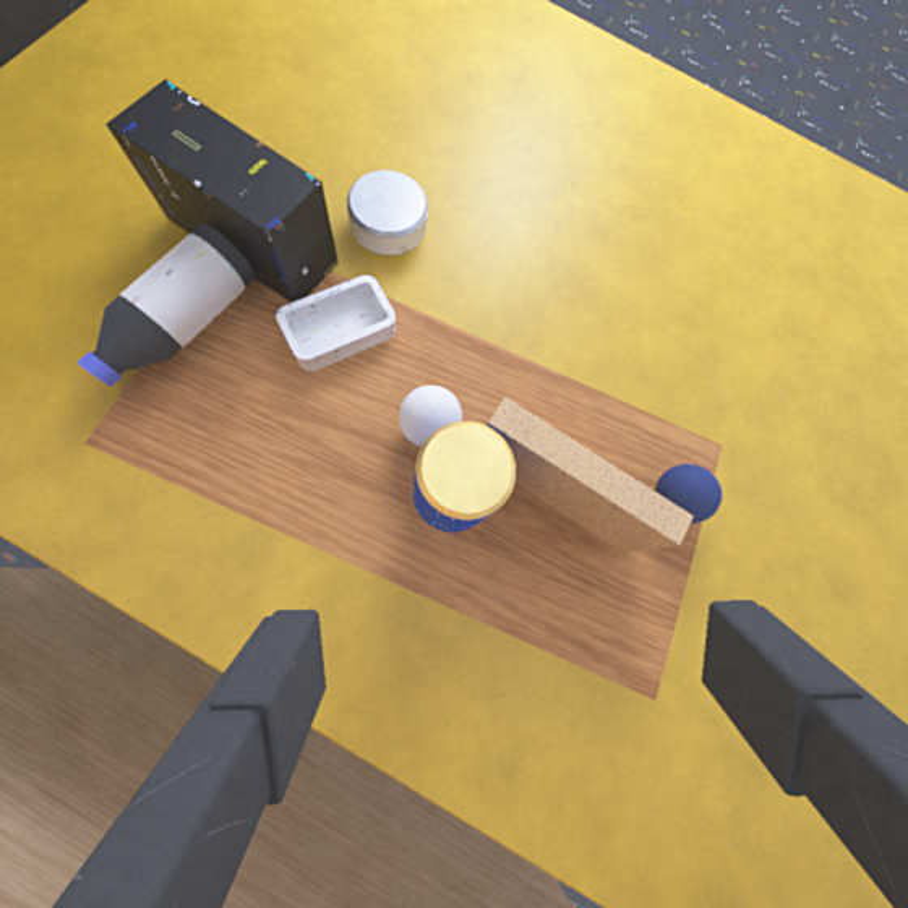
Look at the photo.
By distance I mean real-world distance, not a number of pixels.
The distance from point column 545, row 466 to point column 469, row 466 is 71 millimetres.
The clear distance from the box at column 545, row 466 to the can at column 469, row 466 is 7 millimetres.
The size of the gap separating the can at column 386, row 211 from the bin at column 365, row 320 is 45 millimetres.
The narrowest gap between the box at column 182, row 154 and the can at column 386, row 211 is 32 millimetres.
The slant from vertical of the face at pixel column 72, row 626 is 0°.
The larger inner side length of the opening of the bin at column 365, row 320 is 90 millimetres.
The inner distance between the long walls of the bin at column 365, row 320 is 47 millimetres.
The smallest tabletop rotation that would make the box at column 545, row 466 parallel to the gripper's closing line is 34°.
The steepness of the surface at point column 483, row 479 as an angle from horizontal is 0°.
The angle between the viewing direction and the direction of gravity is 16°.
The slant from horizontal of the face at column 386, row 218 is 0°.
